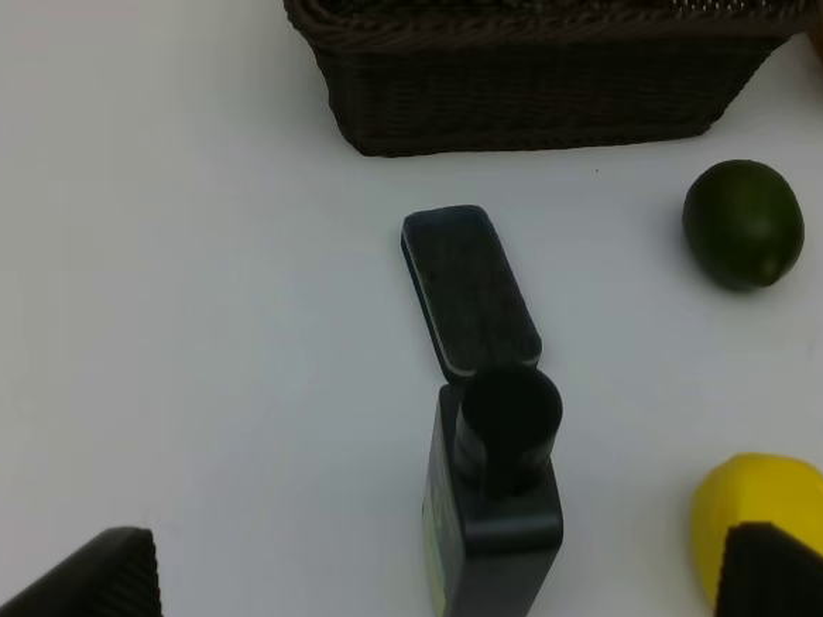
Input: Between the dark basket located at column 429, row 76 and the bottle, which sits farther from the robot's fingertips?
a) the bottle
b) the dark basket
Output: b
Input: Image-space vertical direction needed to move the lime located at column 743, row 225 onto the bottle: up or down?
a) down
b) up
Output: a
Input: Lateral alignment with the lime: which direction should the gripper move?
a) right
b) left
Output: a
